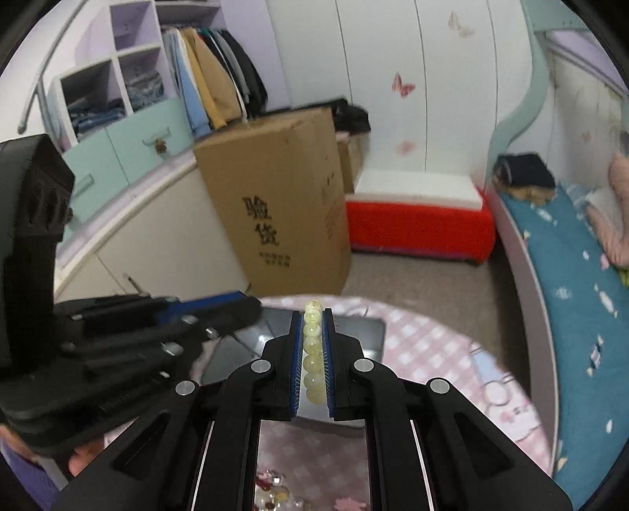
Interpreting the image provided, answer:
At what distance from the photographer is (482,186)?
3.675 ft

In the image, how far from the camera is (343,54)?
89.6cm

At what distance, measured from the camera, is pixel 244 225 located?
94.2 cm

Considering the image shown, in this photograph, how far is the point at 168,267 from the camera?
30.32 inches

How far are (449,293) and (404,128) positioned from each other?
2.930ft

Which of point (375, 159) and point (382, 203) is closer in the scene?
point (382, 203)

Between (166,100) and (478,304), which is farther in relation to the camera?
(478,304)

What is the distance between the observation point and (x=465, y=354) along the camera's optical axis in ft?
0.68

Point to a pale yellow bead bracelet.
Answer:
(313, 354)

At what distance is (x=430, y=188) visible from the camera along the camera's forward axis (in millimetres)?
1068

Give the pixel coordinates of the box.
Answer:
(362, 334)

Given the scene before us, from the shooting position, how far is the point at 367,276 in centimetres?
125.8

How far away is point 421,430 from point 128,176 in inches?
37.56

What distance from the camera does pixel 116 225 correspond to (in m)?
0.56

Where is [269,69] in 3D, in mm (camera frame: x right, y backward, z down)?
(-217, -993, -1030)

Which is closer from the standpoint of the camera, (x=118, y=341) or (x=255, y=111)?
(x=118, y=341)

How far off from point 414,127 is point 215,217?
1.10 metres

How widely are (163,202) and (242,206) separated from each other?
29.9 centimetres

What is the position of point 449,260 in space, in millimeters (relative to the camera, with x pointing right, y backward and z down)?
(782, -1209, -7)
